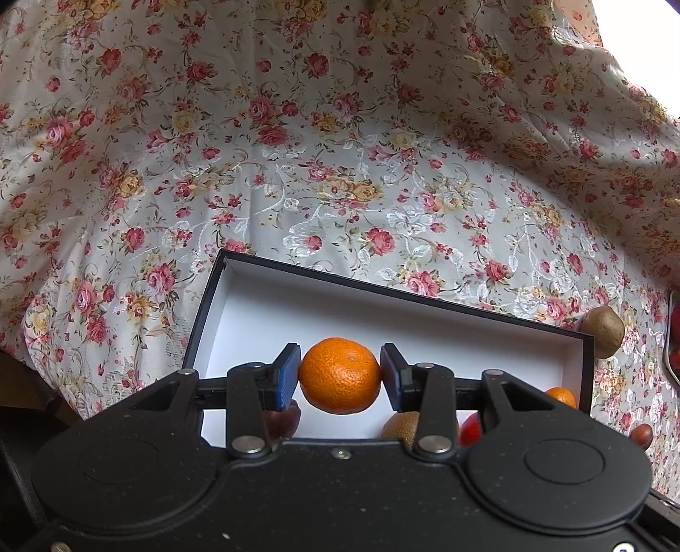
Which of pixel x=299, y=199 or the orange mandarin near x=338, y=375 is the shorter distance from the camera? The orange mandarin near x=338, y=375
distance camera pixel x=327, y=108 Approximately 11.6 inches
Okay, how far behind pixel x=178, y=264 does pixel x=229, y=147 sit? Approximately 1.9 inches
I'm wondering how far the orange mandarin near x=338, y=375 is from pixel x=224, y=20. Approximately 11.9 inches
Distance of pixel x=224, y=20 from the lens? Approximately 7.9 inches
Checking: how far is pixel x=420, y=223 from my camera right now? Approximately 11.0 inches
